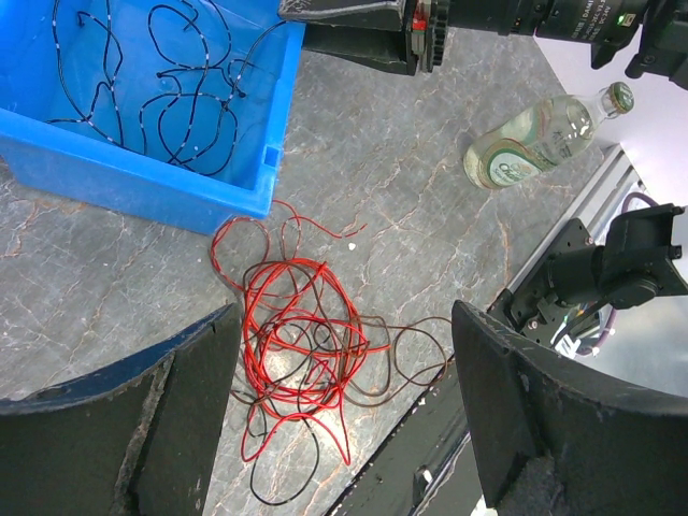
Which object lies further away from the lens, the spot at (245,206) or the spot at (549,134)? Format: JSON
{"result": "spot at (549,134)"}
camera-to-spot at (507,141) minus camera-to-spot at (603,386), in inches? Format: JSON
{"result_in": 13.6}
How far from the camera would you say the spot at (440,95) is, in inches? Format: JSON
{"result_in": 19.2}
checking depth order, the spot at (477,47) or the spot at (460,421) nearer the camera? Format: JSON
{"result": "spot at (460,421)"}
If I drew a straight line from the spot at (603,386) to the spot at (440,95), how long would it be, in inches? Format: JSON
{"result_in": 18.5}
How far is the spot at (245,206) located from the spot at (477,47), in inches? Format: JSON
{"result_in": 17.8}
